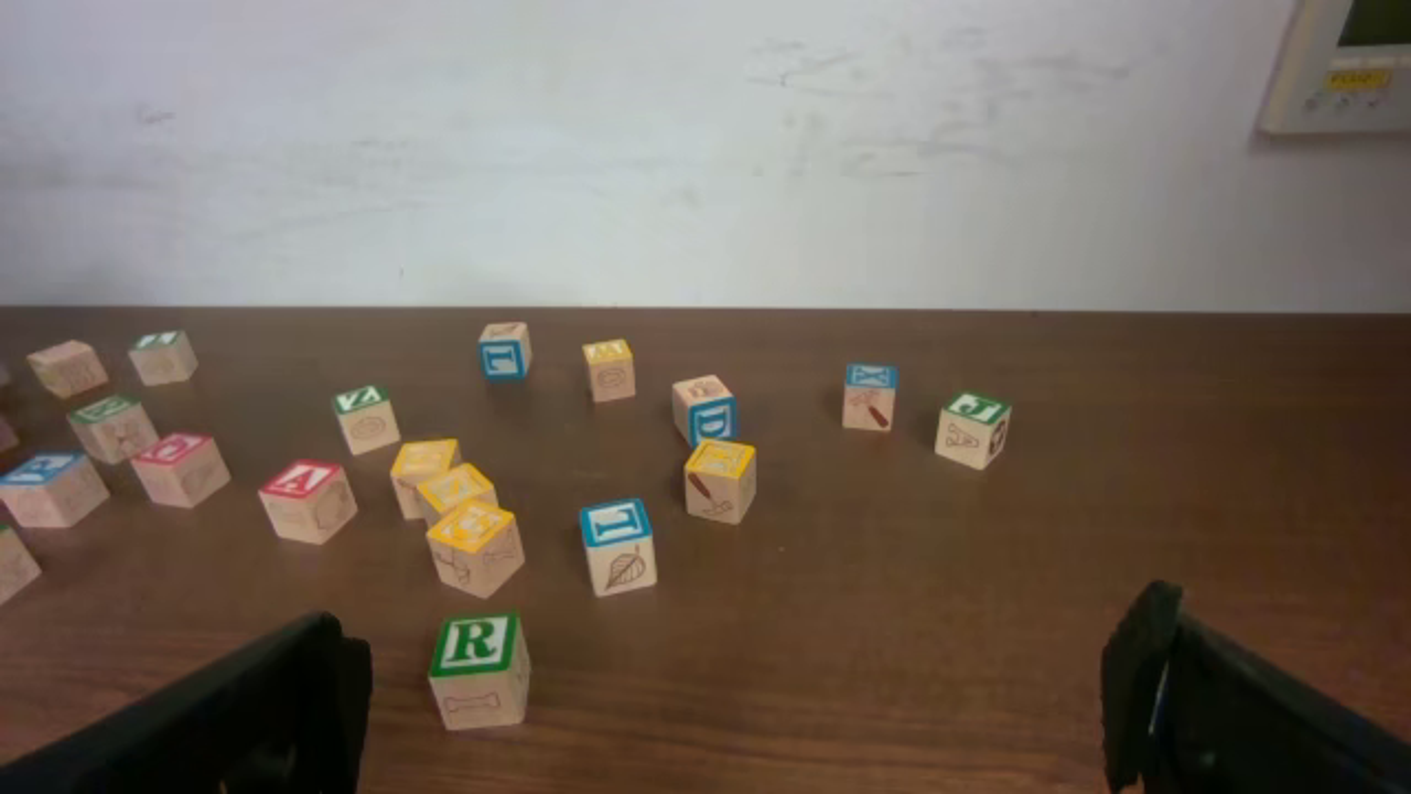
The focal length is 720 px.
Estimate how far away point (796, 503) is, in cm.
39.4
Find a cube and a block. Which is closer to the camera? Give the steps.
Cube: pixel (184, 473), depth ≈ 40.4 cm
Block: pixel (477, 676), depth ≈ 26.7 cm
Depths: 26.7 < 40.4
Answer: block
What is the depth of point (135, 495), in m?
0.422
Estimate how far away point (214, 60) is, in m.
0.580
